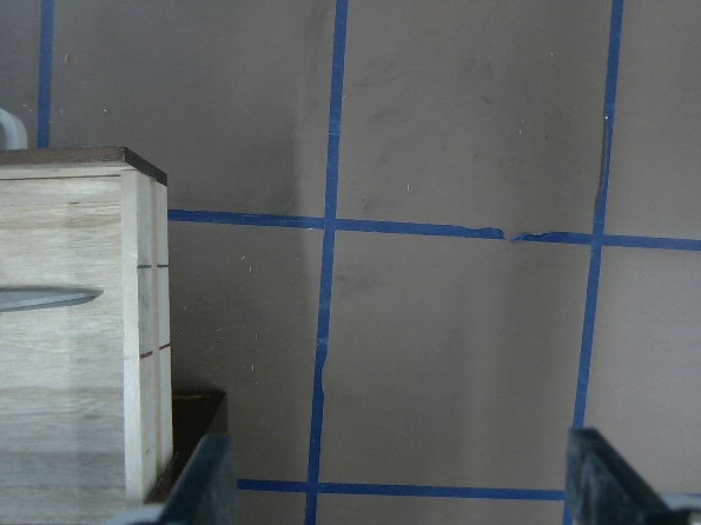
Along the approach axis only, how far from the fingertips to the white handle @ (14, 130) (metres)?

Roughly 0.179 m ahead of the tips.

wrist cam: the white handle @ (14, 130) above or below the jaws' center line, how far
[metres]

Approximately 0.109 m up.

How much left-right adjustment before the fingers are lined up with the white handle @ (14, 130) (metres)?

Probably 0.220 m to the left.

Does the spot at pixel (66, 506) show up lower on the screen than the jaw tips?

Yes.

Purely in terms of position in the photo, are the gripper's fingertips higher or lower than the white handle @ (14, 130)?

The gripper's fingertips are lower in the photo.

